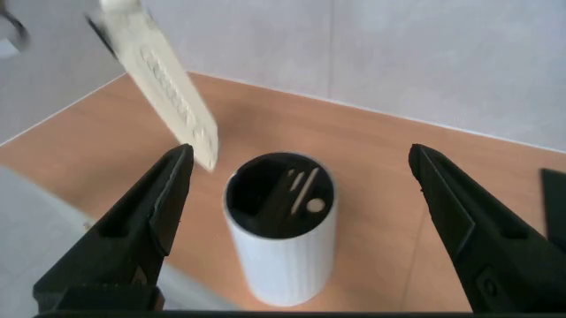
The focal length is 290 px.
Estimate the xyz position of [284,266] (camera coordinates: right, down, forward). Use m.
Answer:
(0.006, 0.139, 0.370)

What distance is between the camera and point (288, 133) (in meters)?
0.808

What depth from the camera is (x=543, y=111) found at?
23.70 inches

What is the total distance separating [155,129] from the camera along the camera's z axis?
0.894 m

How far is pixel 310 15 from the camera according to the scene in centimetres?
70.9

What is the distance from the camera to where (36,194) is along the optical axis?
775 mm

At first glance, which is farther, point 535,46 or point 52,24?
point 52,24

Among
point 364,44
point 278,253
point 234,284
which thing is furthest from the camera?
point 364,44

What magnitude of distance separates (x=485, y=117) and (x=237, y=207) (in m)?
0.629

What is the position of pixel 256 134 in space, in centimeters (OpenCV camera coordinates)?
(-6.9, -7.0, 82.4)

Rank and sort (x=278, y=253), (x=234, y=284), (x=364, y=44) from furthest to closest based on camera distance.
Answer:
(x=364, y=44), (x=234, y=284), (x=278, y=253)

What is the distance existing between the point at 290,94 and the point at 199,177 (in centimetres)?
39.5

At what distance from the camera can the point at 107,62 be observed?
1.024 m

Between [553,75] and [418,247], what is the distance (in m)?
0.432

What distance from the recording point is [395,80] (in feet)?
2.334

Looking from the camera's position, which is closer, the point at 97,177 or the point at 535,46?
the point at 535,46

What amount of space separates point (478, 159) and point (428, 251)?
301 millimetres

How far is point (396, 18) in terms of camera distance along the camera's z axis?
62.1cm

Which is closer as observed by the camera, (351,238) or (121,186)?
(351,238)

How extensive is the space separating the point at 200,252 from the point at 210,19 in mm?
682

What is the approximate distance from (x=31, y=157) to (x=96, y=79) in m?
0.336

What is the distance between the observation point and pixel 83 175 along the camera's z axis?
775 millimetres

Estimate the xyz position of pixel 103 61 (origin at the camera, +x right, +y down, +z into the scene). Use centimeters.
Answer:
(-63.3, -35.1, 102.0)
